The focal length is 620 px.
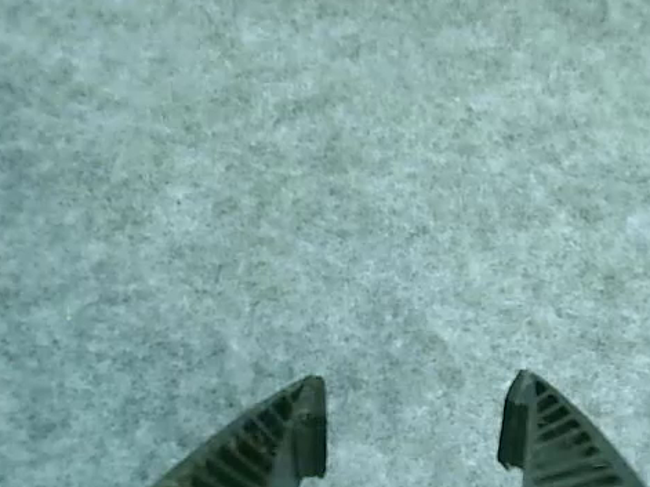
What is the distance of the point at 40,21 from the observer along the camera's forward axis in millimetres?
179

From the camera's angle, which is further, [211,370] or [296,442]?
[211,370]

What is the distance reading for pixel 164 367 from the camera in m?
0.151

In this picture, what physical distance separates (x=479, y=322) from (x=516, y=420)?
0.047 meters

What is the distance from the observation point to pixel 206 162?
16.8cm

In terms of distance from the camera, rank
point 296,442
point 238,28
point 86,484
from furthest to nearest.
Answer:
point 238,28, point 86,484, point 296,442

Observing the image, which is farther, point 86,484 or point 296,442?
point 86,484

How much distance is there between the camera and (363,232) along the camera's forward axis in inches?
6.42

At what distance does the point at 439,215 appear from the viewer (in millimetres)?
165

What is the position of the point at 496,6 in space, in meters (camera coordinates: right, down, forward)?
(0.052, -0.071, 0.188)

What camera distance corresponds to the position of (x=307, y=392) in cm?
11.7

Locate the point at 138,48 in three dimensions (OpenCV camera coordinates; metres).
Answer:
(-0.050, -0.053, 0.178)

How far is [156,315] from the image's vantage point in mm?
154

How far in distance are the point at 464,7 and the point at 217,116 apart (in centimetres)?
8.1

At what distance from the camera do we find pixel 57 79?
0.174 m

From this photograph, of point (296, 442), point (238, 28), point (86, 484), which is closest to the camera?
point (296, 442)

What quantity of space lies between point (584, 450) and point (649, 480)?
68 millimetres

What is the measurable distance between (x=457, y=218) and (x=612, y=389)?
5.9 cm

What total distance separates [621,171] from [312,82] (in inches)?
3.58

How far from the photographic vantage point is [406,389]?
5.94 inches

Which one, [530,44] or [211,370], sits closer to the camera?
[211,370]

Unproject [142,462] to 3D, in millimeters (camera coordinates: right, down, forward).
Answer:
(-41, 50, 144)

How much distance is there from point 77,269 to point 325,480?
0.078 metres
